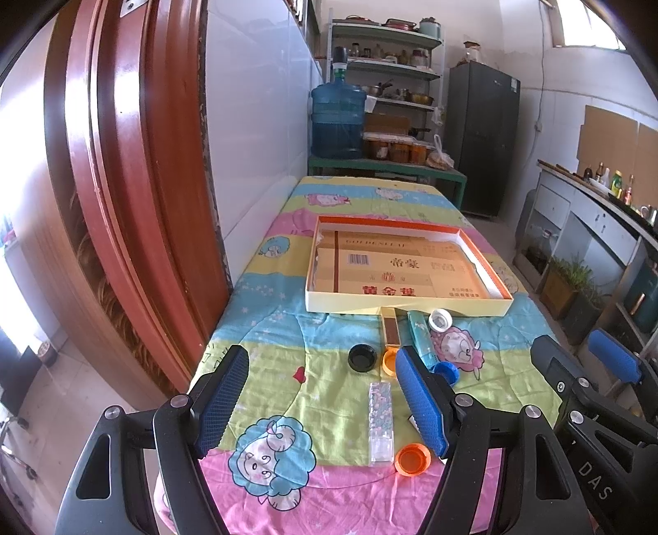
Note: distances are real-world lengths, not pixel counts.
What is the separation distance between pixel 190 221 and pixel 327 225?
300 mm

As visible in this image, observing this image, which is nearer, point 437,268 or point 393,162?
point 437,268

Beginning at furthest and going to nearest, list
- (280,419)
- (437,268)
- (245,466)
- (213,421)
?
1. (437,268)
2. (280,419)
3. (245,466)
4. (213,421)

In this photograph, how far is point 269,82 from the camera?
0.386 metres

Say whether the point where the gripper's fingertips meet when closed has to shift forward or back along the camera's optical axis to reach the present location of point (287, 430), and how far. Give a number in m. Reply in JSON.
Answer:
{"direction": "forward", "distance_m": 0.069}

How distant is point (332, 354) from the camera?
0.884ft

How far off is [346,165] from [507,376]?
1.121 m

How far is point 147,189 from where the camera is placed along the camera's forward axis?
169 millimetres

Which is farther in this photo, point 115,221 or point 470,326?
point 470,326

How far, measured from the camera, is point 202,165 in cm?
23.2

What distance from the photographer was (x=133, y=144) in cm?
14.3

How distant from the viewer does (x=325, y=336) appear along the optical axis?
0.290m

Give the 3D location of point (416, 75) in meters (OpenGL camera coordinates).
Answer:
(0.846, 1.888, -1.624)

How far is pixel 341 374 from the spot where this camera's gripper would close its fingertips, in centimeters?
13.6

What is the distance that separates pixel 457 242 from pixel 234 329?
0.456 metres

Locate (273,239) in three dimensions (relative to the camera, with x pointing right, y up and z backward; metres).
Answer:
(-0.095, 0.079, -0.466)

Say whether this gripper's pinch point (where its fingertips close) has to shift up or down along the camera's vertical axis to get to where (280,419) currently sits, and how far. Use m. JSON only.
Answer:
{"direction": "down", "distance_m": 0.092}

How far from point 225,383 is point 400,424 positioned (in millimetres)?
186

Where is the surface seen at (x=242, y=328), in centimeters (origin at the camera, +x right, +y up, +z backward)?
(-9.9, -5.7, -29.4)

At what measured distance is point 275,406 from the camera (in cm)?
21.8

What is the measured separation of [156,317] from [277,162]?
17.50 inches

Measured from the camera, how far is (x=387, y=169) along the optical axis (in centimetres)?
111.5

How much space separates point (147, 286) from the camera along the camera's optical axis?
0.232m

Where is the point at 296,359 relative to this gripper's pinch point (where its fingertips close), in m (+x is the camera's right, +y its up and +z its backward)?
(-0.029, -0.049, -0.133)

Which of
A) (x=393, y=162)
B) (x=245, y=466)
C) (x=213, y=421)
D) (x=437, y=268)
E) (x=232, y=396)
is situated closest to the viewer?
(x=213, y=421)

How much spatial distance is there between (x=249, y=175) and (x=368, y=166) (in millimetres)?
897

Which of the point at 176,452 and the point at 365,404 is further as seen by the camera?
the point at 365,404
